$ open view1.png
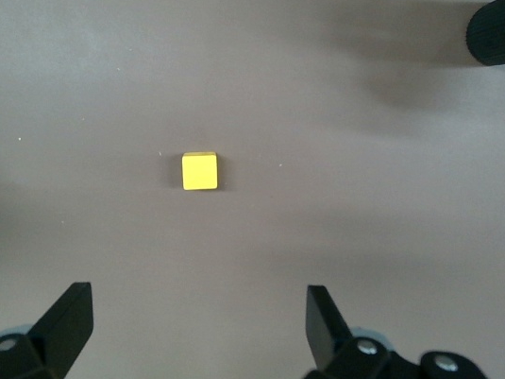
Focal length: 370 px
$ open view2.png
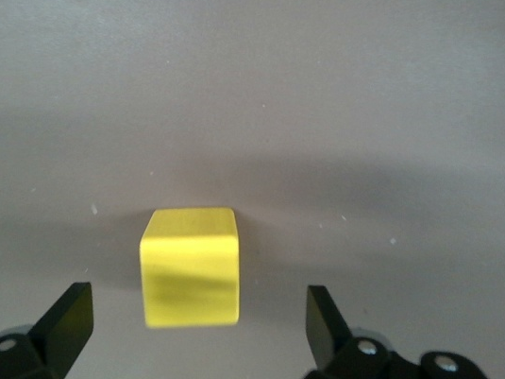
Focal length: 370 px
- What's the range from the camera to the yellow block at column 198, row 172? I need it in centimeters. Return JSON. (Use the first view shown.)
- {"result_cm": 53.2}
